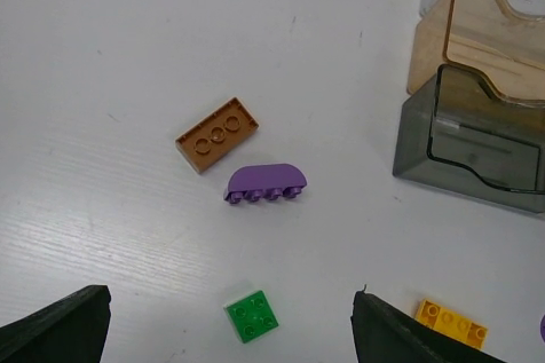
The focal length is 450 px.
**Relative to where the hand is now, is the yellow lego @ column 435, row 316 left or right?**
right

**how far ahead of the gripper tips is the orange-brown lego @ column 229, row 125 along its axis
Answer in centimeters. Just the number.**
23.3

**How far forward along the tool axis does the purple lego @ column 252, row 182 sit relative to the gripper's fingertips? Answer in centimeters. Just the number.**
17.7

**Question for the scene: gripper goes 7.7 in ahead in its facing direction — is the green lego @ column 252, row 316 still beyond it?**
No.

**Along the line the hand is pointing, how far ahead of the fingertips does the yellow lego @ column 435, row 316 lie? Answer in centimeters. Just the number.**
11.4

